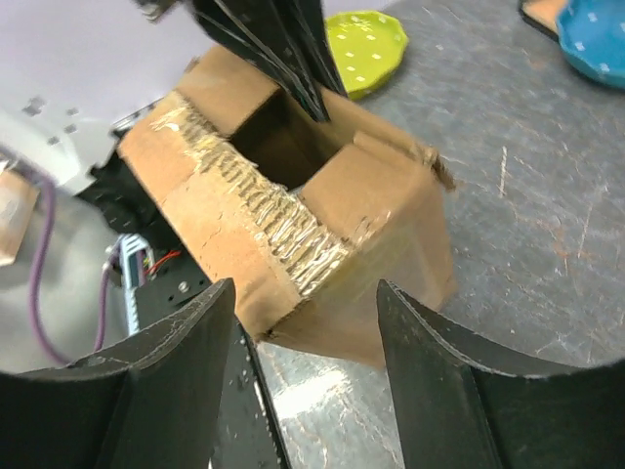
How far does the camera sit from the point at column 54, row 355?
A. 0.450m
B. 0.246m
A.
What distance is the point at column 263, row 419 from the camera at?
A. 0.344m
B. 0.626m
A.
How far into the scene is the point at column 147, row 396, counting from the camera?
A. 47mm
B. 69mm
B.
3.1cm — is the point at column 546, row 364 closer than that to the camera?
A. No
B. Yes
A.
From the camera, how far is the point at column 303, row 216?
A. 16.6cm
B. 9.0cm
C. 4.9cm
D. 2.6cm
A.
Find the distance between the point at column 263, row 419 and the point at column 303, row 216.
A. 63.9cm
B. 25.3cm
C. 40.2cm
B.
